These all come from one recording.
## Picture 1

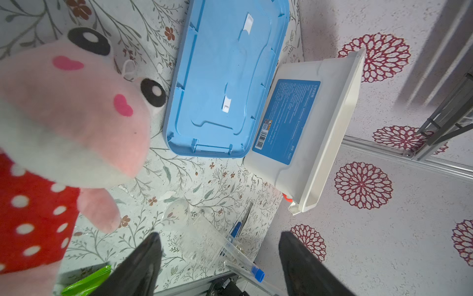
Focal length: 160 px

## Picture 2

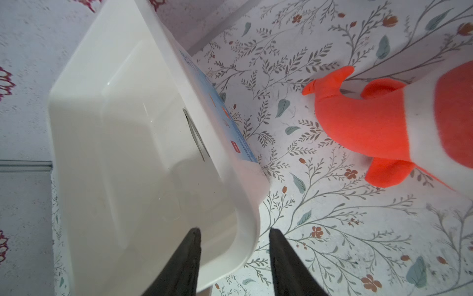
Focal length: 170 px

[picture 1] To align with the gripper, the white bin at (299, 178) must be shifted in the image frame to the left.
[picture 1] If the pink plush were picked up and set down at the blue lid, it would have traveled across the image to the right.
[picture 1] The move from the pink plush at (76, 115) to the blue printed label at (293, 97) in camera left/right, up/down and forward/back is 25.8 centimetres to the right, 8.9 centimetres up and 27.7 centimetres forward.
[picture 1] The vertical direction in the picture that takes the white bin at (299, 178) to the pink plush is up.
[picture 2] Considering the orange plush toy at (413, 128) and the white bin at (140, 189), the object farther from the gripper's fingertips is the white bin.
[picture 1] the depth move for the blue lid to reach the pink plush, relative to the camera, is closer
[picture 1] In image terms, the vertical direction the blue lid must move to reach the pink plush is down.
